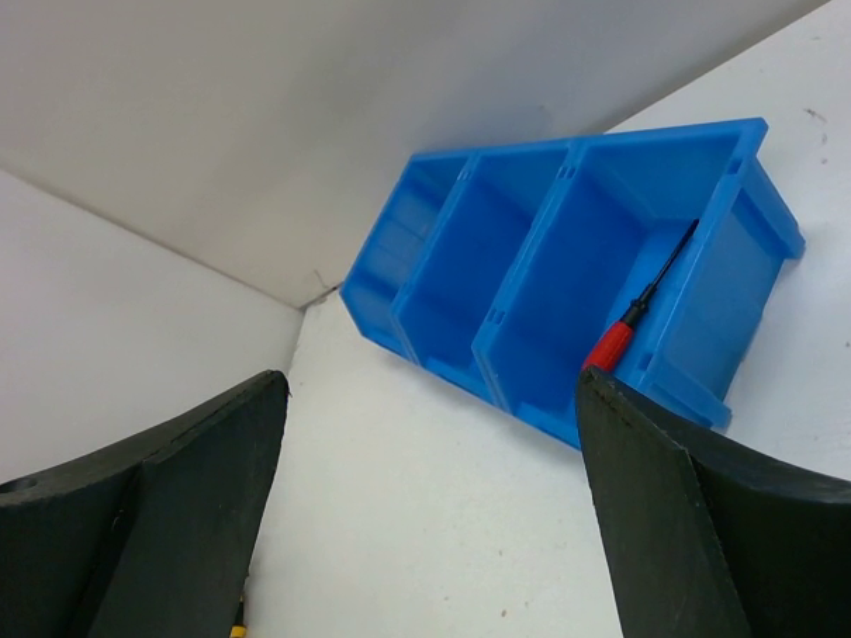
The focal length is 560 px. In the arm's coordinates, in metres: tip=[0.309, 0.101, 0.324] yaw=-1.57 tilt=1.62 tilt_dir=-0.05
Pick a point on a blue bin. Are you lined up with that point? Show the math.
Blue bin: pixel (550, 232)
Spot straight below the gripper: (833, 602)
Gap right in the picture ≈ -0.054 m
Gap up in the picture ≈ 0.261 m
Picture right, in the arm's axes = (cos(yaw), sin(yaw)) = (cos(-1.57), sin(-1.57)) = (0.001, -1.000)
Picture up, in the arm's axes = (-sin(yaw), cos(yaw)) = (1.000, 0.001)
Move = gap right × picture right + gap up × picture up = -0.054 × (0.001, -1.000) + 0.261 × (1.000, 0.001) = (0.261, 0.054) m
Goal = tip + move = (0.309, 0.101) + (0.261, 0.054) = (0.570, 0.155) m
Length of the move = √(0.261² + 0.054²) = 0.267 m
Lined up (within 0.02 m)? 0.267 ≥ 0.02, so no
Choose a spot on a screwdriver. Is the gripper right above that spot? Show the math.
Screwdriver: pixel (606, 353)
Spot straight below the gripper: (833, 602)
Gap right in the picture ≈ -0.075 m
Gap up in the picture ≈ 0.198 m
Picture right, in the arm's axes = (cos(yaw), sin(yaw)) = (cos(-1.57), sin(-1.57)) = (0.001, -1.000)
Picture up, in the arm's axes = (-sin(yaw), cos(yaw)) = (1.000, 0.001)
Move = gap right × picture right + gap up × picture up = -0.075 × (0.001, -1.000) + 0.198 × (1.000, 0.001) = (0.198, 0.075) m
Goal = tip + move = (0.309, 0.101) + (0.198, 0.075) = (0.507, 0.176) m
Length of the move = √(0.198² + 0.075²) = 0.212 m
Lined up (within 0.02 m)? 0.212 ≥ 0.02, so no
